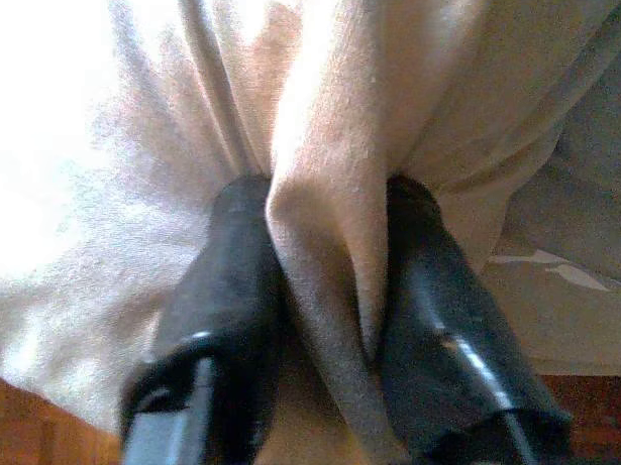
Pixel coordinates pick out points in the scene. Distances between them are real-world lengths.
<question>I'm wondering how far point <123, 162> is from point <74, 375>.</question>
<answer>5.1 cm</answer>
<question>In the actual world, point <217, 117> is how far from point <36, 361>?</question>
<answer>7.3 cm</answer>
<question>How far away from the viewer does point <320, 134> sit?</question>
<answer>5.8 cm</answer>
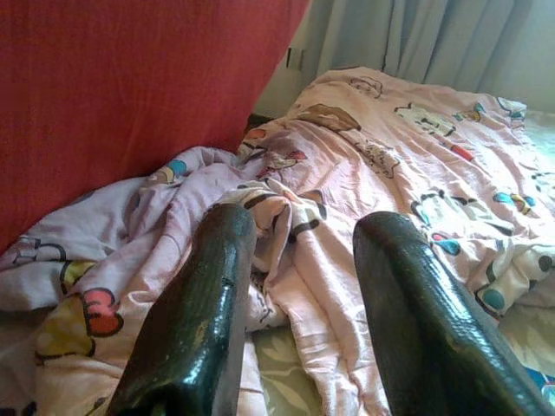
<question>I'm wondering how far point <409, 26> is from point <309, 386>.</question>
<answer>130.4 cm</answer>
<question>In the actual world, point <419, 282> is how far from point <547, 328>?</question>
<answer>53.9 cm</answer>
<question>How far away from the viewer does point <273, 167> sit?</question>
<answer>65.9 cm</answer>
